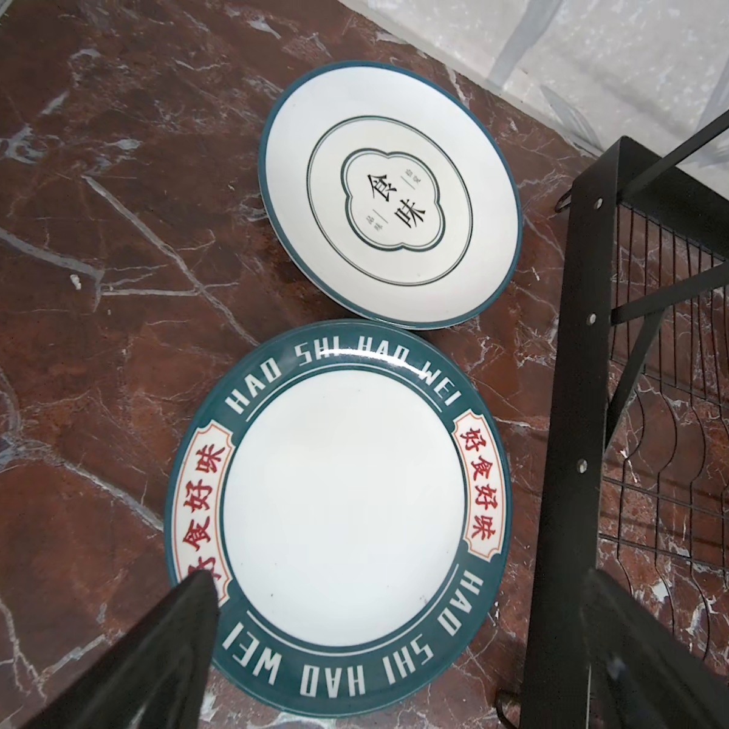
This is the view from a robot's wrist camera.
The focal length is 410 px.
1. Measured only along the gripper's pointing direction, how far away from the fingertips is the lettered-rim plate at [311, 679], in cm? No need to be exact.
about 6 centimetres
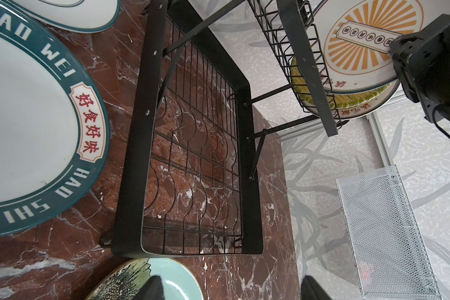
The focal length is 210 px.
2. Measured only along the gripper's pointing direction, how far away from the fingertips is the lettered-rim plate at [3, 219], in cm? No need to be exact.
about 7 centimetres
